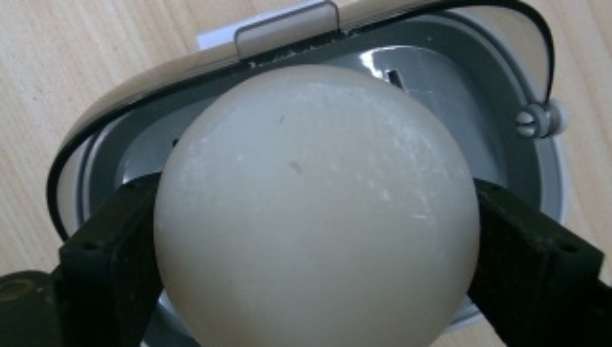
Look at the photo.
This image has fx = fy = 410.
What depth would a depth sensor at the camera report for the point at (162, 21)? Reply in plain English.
0.139m or so.

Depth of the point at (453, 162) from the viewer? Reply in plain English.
0.080m.

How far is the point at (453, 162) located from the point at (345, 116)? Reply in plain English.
0.023m

